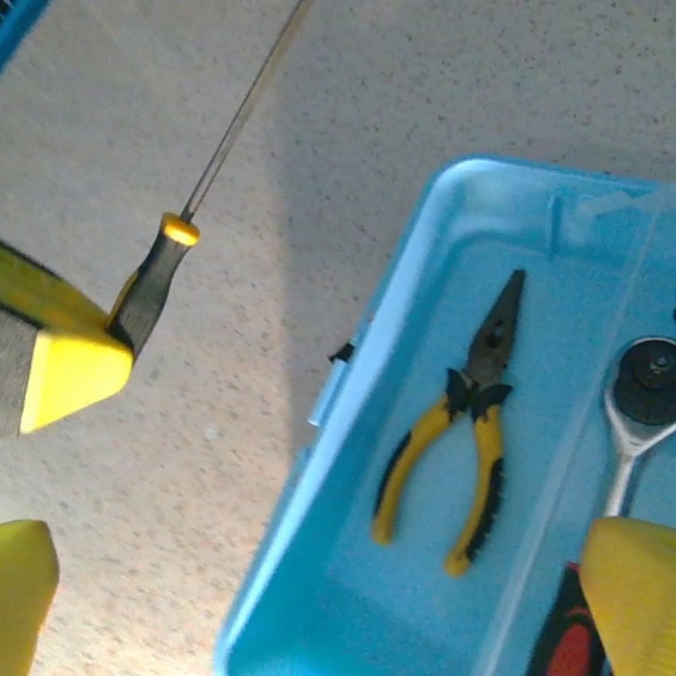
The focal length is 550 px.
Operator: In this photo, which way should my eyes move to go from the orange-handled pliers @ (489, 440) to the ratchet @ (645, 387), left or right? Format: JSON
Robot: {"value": "right"}
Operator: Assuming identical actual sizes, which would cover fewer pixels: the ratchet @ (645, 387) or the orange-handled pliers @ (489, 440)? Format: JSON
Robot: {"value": "the orange-handled pliers"}
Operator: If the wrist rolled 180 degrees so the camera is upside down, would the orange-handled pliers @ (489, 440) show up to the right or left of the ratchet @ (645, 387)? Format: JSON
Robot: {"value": "right"}
